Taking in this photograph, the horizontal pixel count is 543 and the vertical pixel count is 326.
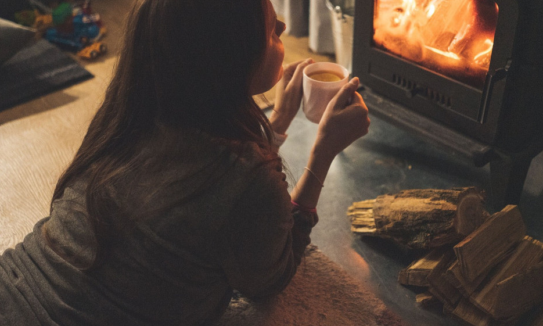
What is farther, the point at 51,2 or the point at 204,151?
the point at 51,2

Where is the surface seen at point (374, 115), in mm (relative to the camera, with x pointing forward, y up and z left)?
(1689, 142, -307)

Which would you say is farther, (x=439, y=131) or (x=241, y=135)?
(x=439, y=131)

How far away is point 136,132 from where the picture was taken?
0.90 metres

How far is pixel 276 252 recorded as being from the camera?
3.06ft

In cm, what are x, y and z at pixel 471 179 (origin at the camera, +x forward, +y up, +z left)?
(165, -5, -59)

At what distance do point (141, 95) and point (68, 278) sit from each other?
31 cm

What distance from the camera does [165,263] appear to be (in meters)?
0.88

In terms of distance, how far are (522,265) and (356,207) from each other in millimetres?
441

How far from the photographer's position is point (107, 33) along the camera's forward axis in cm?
265

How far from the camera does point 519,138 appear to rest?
141 cm

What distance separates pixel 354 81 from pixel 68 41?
1774 millimetres

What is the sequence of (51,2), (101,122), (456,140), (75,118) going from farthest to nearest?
1. (51,2)
2. (75,118)
3. (456,140)
4. (101,122)

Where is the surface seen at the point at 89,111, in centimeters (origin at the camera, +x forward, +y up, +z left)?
(206, 18, 64)

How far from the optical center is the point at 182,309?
3.13 ft

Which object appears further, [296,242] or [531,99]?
[531,99]

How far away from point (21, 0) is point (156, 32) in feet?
7.12

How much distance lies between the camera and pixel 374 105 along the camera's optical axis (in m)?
1.69

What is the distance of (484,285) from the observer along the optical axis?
1.22 m

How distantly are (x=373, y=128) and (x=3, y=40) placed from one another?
4.54ft

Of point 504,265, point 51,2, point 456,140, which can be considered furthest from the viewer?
point 51,2

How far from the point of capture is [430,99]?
155 cm

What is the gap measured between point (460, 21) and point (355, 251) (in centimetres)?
64
